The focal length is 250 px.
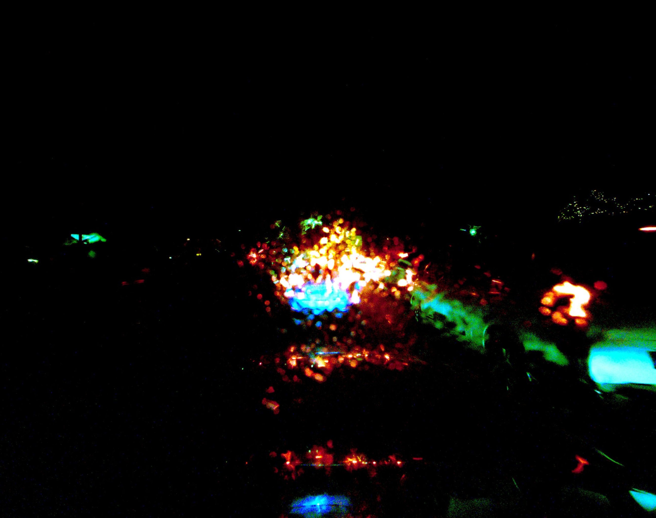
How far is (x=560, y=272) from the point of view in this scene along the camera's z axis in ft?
7.01

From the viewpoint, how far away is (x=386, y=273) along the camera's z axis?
9.84 meters

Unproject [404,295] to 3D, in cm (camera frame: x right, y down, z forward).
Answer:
(289, 151, 982)

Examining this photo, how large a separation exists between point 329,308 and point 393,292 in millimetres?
4885

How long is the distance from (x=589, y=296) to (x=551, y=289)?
237 mm

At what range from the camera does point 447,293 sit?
13.1ft

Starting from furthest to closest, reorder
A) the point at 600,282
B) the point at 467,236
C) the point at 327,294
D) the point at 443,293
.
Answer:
the point at 327,294, the point at 443,293, the point at 467,236, the point at 600,282

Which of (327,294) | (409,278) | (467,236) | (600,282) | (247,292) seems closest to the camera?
(600,282)

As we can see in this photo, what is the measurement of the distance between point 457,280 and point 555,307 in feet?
5.49

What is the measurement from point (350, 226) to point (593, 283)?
48241 mm

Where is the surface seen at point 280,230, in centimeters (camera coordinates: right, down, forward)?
(-325, -165, 1535)

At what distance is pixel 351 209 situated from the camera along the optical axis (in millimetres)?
49293

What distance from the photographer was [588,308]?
6.60 feet

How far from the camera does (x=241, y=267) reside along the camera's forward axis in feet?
84.0

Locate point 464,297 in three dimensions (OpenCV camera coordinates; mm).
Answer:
(1852, 553, 3459)

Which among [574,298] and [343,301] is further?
[343,301]

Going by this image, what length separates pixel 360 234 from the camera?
50.0m

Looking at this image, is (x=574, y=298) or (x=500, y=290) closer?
(x=574, y=298)

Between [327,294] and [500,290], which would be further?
[327,294]

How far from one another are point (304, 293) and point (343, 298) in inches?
35.8

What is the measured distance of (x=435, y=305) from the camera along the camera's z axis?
446cm

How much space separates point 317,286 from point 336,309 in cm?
67

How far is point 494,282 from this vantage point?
2859mm
